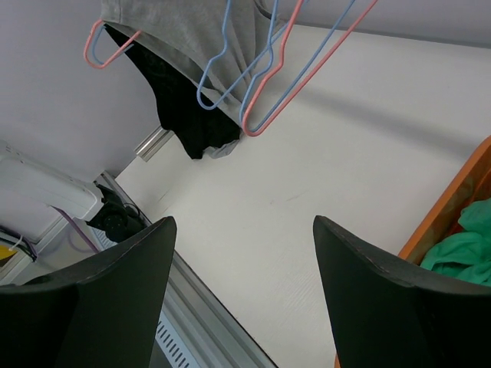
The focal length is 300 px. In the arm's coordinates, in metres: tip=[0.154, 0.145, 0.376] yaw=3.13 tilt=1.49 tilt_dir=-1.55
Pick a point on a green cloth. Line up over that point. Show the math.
Green cloth: pixel (461, 257)
Spot straight below the gripper: (346, 333)
Gap right in the picture: about 0.145 m
Gap up in the picture: about 0.049 m
Picture right, in the arm's axes = (cos(yaw), sin(yaw)) = (cos(3.13), sin(3.13)) = (-1.000, 0.012)
Picture up, in the arm's axes = (-sin(yaw), cos(yaw)) = (-0.012, -1.000)
Move = gap right * picture right + gap up * picture up = 0.145 * (-1.000, 0.012) + 0.049 * (-0.012, -1.000) = (-0.146, -0.047) m
Target = tip + move = (0.154, 0.145) + (-0.146, -0.047) = (0.008, 0.098) m
Distance to move = sqrt((-0.146)^2 + (-0.047)^2) = 0.153 m
Lined up already (within 0.02 m)? 0.153 >= 0.02, so no
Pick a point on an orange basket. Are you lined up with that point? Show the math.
Orange basket: pixel (469, 187)
Spot straight below the gripper: (346, 333)
Gap right in the picture: about 0.177 m
Gap up in the picture: about 0.120 m
Picture right, in the arm's axes = (cos(yaw), sin(yaw)) = (cos(3.13), sin(3.13)) = (-1.000, 0.012)
Picture up, in the arm's axes = (-sin(yaw), cos(yaw)) = (-0.012, -1.000)
Move = gap right * picture right + gap up * picture up = 0.177 * (-1.000, 0.012) + 0.120 * (-0.012, -1.000) = (-0.178, -0.118) m
Target = tip + move = (0.154, 0.145) + (-0.178, -0.118) = (-0.024, 0.027) m
Distance to move = sqrt((-0.178)^2 + (-0.118)^2) = 0.214 m
Lined up (within 0.02 m)? 0.214 >= 0.02, so no
